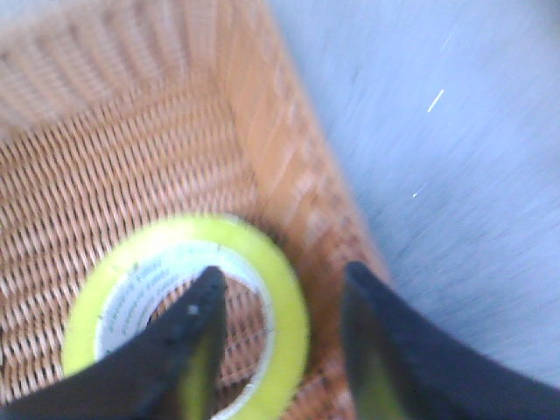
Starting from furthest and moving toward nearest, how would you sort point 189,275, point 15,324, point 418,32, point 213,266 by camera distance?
point 418,32 > point 15,324 > point 189,275 > point 213,266

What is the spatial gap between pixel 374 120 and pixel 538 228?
11.7cm

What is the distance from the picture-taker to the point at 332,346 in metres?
0.220

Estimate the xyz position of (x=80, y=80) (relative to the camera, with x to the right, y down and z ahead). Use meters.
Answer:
(-0.132, -0.074, 0.287)

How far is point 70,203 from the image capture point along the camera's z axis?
0.269 metres

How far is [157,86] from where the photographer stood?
0.971 ft

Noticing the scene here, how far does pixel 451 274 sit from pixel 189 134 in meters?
0.183

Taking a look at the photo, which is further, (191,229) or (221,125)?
(221,125)

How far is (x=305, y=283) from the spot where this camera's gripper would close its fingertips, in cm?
12.0

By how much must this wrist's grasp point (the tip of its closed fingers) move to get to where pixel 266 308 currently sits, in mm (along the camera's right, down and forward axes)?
(-6, 19, 76)

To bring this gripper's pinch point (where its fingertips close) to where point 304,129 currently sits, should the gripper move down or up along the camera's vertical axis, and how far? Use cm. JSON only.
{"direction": "up", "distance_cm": 6.5}

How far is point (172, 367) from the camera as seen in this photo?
2.41 inches

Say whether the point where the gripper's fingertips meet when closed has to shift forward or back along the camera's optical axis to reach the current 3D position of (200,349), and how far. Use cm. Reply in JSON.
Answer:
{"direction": "back", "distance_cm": 3.2}

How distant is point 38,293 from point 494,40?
0.336 m

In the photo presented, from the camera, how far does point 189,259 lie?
0.215 metres

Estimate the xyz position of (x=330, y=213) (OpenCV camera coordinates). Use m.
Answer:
(0.024, 0.010, 0.206)

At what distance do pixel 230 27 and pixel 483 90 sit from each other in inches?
6.77

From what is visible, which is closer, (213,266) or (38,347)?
(213,266)

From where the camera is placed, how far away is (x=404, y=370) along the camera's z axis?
6.6 cm

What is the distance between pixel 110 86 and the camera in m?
0.295

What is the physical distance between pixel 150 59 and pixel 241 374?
8.23 inches

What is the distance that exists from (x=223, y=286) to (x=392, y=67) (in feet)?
0.797

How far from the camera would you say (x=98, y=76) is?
0.289 meters

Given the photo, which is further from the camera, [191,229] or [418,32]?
[418,32]

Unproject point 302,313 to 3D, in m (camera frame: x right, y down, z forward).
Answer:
(0.010, 0.053, 0.190)

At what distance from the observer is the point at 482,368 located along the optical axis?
6.5cm

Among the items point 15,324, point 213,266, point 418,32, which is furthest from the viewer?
point 418,32
